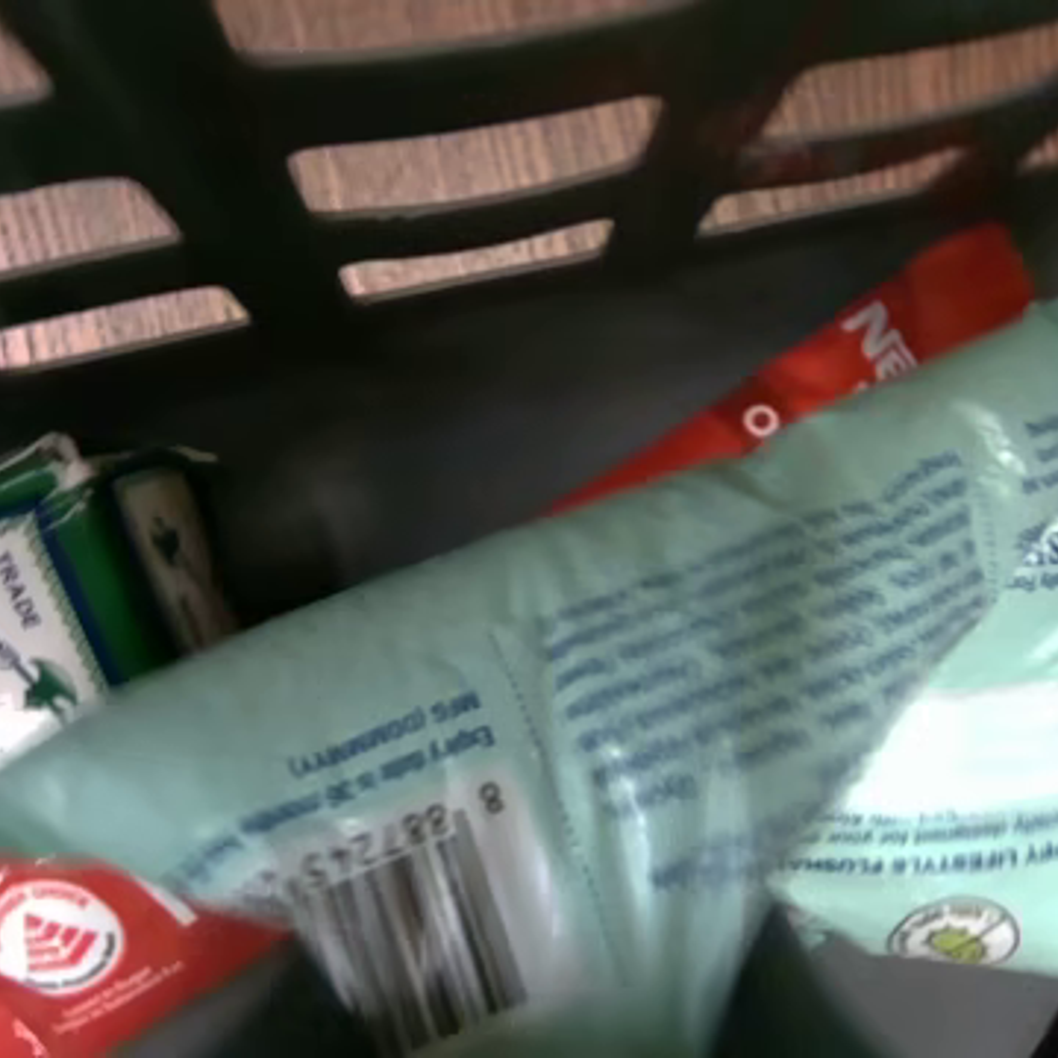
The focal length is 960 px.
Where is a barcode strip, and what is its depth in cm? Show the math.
Position in the image: (398, 924)
Edges: (330, 977), (495, 906)
Size in pixels = √((495 - 330)² + (977 - 906)²) = 180 px
Actual size ≈ 1.3 cm
Depth = focal length · actual size / size in pixels = 960 · 1.3 / 180 = 6.9 cm
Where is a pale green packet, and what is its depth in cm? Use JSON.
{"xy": [498, 768], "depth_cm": 7.2}
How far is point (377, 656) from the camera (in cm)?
7.5
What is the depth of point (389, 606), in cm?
7.8
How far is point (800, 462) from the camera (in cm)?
8.4
